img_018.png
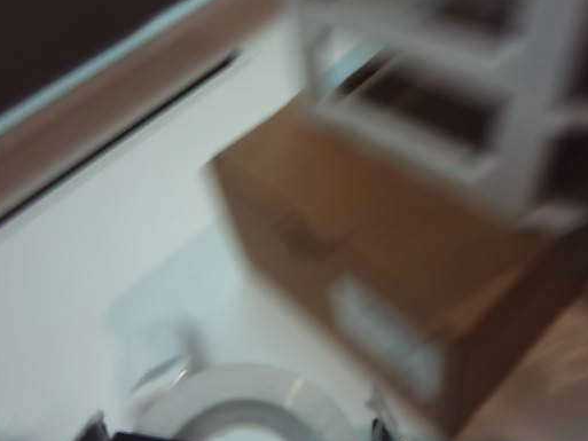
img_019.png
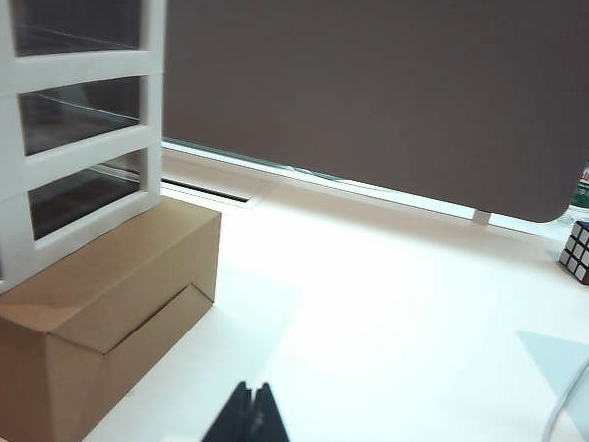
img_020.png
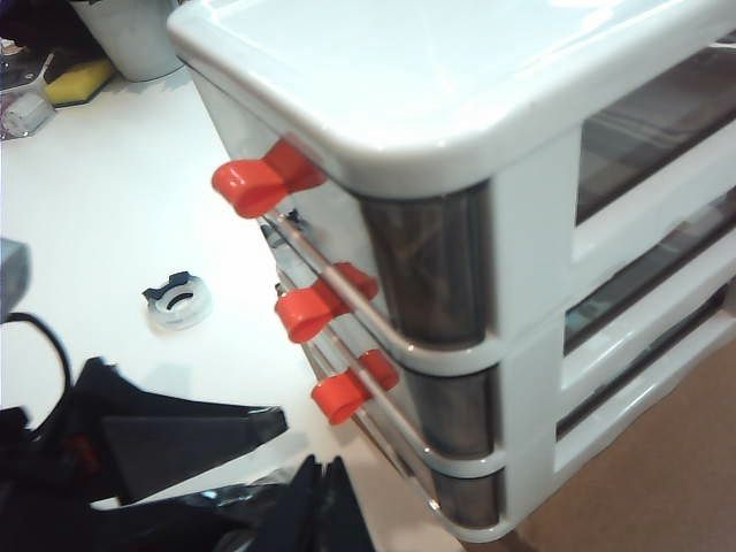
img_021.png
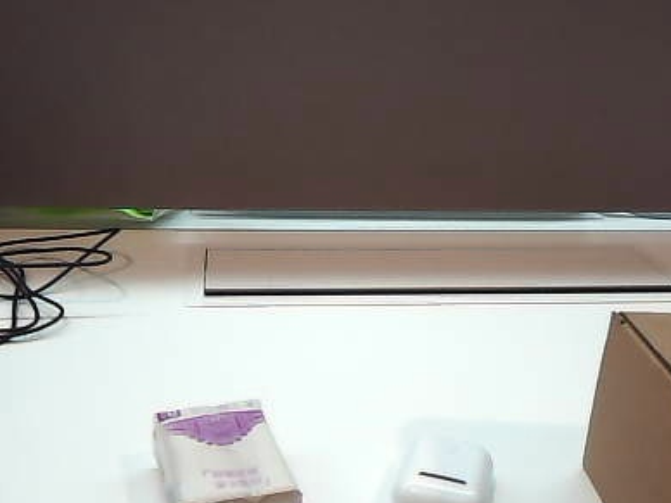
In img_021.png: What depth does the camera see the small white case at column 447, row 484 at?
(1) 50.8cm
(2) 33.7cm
2
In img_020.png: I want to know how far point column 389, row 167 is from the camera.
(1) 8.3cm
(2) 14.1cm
1
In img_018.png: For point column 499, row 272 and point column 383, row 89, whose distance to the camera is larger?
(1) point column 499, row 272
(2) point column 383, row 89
2
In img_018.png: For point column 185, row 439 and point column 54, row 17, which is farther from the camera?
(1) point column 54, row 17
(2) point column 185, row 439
1
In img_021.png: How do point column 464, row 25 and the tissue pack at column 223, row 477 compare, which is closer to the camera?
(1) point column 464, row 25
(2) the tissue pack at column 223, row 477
2
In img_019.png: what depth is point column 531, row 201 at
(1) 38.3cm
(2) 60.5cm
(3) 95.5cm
2
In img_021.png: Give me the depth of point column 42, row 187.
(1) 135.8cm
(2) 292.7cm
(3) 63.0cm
3
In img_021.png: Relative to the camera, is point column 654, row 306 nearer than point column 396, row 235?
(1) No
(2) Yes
2
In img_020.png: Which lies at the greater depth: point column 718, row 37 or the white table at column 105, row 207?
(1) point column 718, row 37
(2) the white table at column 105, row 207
2
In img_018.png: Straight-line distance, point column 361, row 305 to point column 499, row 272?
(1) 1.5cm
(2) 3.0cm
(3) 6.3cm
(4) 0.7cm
3
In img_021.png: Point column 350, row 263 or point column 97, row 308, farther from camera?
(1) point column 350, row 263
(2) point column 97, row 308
1
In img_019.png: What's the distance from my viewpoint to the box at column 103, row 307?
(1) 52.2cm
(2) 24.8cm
2
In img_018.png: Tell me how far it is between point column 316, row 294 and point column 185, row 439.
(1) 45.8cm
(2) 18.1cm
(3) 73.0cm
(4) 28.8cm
2
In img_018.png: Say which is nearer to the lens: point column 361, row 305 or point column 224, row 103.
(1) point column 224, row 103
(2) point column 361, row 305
2
